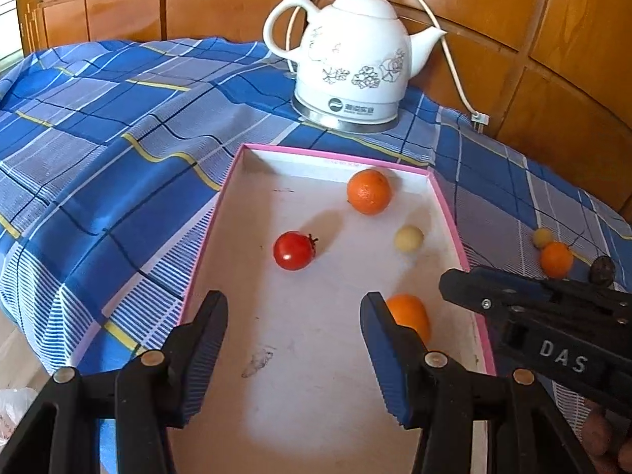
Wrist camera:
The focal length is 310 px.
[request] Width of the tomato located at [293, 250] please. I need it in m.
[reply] 0.029 m
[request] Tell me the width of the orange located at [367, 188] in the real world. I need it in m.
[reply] 0.038 m
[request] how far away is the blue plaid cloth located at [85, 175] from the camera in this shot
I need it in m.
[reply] 0.249 m
